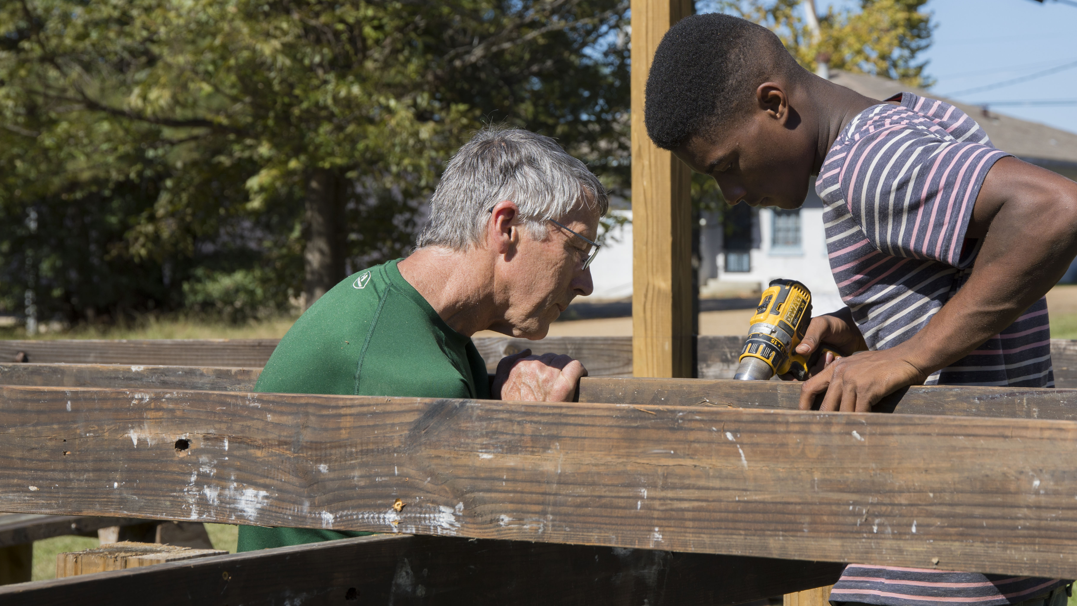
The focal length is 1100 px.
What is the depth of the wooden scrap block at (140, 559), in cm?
170.2
